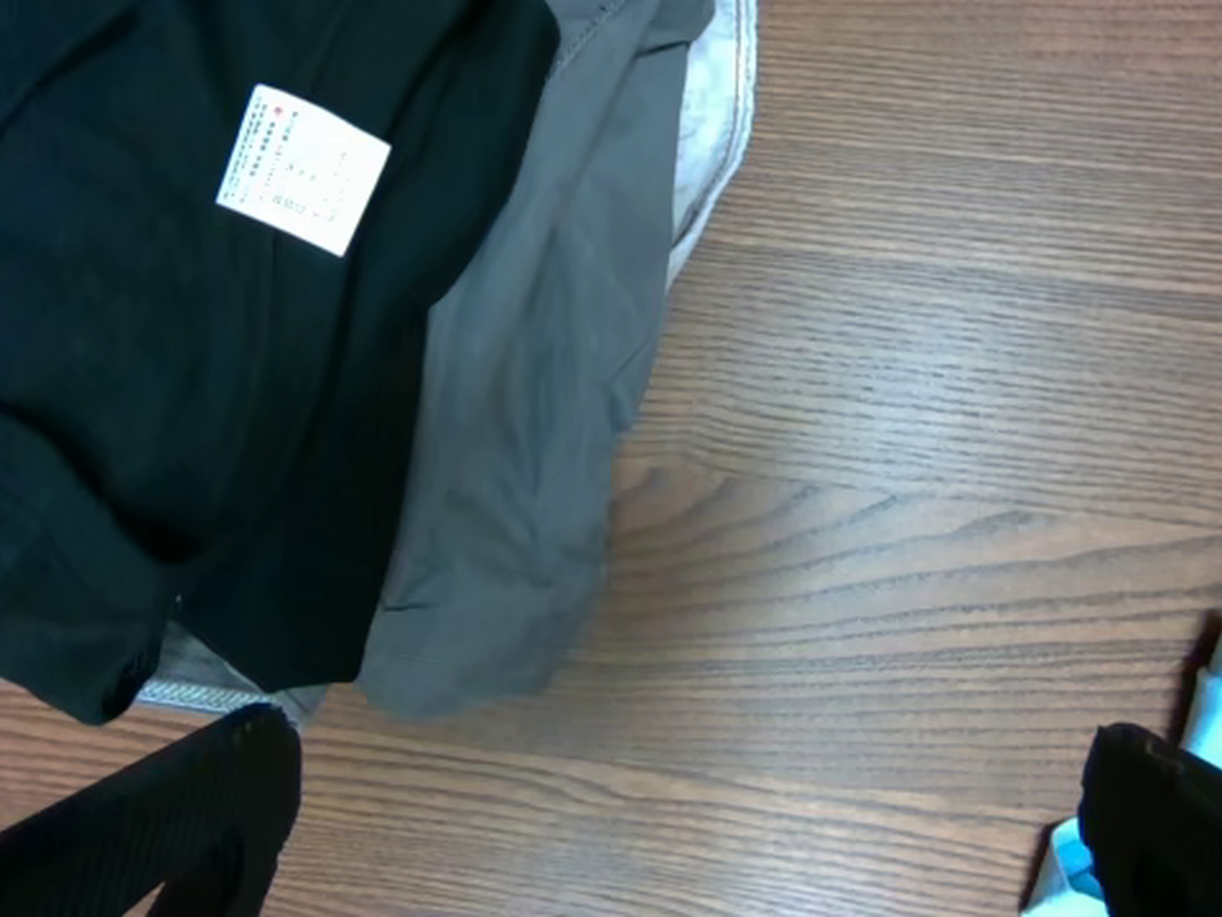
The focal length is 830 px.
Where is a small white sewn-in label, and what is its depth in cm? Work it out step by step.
Position in the image: (304, 161)
Endpoints: (237, 142), (368, 198)
Apparent size = √((368 - 237)² + (198 - 142)²) = 142 px
Physical size ≈ 3.1 cm
Depth = focal length × physical size / apparent size = 830 × 3.1 / 142 = 18.1 cm
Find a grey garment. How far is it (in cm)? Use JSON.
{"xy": [543, 332], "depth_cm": 23.9}
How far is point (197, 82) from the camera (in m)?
0.18
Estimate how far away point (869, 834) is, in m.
0.33
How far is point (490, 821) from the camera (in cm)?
33.6
